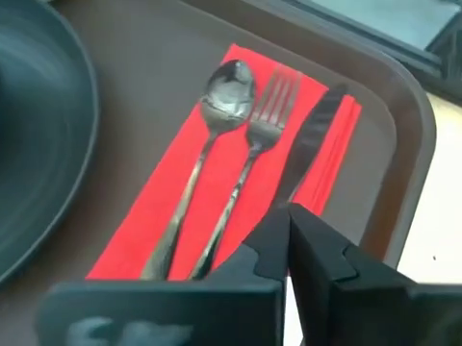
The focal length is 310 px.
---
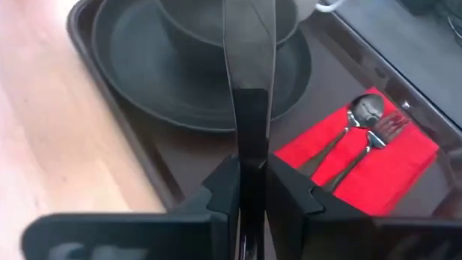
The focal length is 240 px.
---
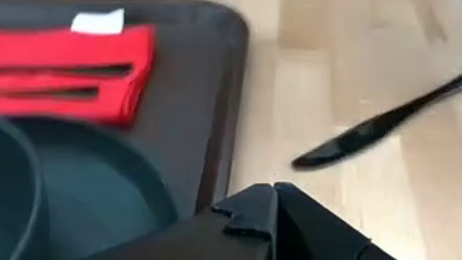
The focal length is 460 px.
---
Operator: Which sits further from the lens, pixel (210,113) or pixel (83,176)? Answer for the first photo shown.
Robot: pixel (210,113)
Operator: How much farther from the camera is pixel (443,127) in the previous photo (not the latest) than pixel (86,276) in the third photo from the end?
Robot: 4.7 inches
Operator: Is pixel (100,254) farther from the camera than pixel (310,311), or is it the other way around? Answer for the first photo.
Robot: pixel (100,254)
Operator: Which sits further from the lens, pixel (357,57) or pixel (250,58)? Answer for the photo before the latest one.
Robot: pixel (357,57)
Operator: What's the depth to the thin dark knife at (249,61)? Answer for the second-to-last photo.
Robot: 3.1 inches
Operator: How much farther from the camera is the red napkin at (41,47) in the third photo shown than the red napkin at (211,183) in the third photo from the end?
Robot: 7.8 inches
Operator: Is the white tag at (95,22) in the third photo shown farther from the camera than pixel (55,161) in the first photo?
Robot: yes
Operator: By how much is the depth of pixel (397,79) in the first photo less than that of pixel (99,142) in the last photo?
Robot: 2.8 inches
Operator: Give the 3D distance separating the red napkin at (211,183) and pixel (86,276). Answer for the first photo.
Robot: 3.9 inches
